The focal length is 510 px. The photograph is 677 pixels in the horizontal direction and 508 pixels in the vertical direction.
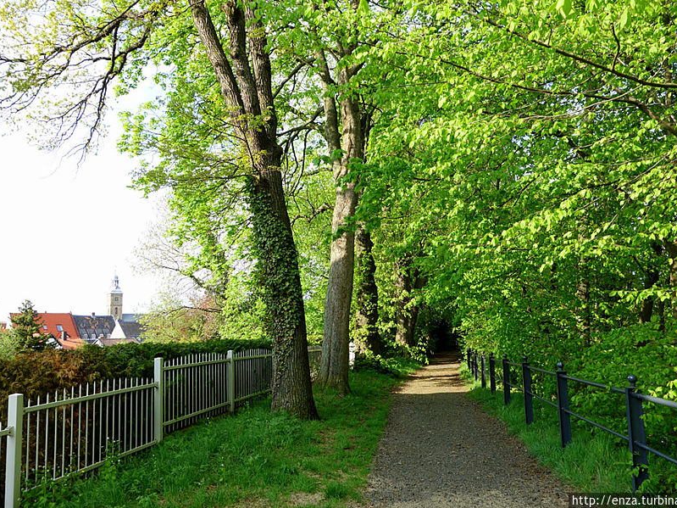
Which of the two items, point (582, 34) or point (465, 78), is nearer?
point (582, 34)

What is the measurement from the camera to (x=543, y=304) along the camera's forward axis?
10.8 meters

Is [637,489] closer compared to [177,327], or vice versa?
[637,489]

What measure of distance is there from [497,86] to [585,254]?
2.59 m

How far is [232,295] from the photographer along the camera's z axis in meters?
18.4

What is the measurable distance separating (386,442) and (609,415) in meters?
3.31

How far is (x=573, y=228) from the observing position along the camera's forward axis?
7.59 metres

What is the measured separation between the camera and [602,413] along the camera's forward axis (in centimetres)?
659

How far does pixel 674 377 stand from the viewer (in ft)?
19.5

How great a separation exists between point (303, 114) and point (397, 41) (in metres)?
8.58

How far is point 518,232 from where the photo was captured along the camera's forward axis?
24.0ft

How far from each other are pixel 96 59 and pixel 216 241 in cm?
570

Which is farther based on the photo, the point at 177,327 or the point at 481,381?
the point at 177,327

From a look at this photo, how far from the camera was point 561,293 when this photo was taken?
417 inches

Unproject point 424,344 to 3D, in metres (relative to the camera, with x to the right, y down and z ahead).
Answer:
(4.05, 4.30, 24.18)

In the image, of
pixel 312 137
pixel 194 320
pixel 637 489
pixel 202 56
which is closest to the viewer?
pixel 637 489

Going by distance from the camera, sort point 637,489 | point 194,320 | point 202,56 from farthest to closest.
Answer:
point 194,320 → point 202,56 → point 637,489

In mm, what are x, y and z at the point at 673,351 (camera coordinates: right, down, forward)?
(4033, 1176, 6246)

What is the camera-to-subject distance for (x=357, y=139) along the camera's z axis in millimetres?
12844

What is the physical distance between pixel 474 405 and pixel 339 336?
3.58 metres

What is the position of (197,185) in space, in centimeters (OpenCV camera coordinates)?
(-261, -127, 930)

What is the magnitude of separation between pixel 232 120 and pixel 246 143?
0.48 m

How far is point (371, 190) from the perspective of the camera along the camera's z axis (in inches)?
408
